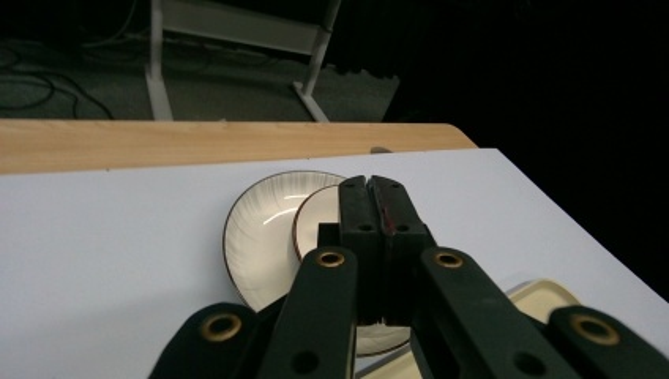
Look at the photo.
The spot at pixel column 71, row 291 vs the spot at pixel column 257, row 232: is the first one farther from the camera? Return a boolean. False
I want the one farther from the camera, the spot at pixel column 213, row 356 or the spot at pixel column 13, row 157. spot at pixel column 13, row 157
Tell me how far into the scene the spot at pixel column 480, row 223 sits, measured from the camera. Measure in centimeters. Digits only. 43.6
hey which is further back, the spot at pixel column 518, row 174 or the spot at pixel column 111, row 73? spot at pixel column 111, row 73
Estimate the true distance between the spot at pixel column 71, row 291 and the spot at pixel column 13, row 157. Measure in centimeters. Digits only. 16.0
